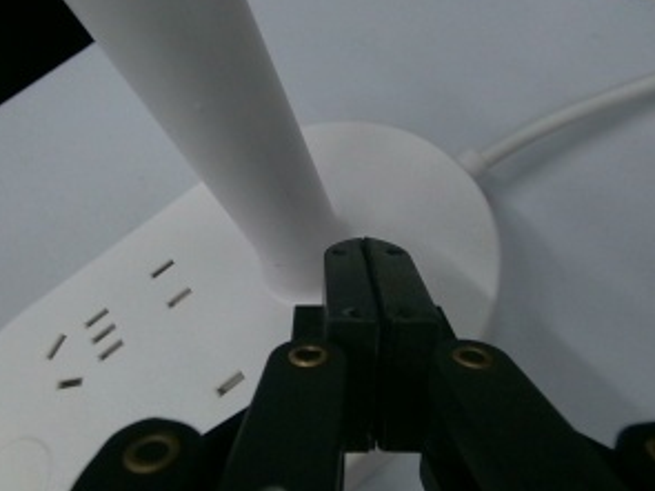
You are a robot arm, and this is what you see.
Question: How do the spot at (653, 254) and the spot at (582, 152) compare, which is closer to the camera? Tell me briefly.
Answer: The spot at (653, 254) is closer to the camera.

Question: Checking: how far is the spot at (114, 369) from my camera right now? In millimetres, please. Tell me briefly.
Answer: The camera is 134 mm from the spot at (114, 369).

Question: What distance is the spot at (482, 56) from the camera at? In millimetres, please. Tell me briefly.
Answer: Estimated at 204 mm.

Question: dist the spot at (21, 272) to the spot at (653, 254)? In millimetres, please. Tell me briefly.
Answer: Approximately 238 mm.

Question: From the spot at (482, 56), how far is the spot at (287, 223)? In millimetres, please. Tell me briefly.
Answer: My estimate is 143 mm.

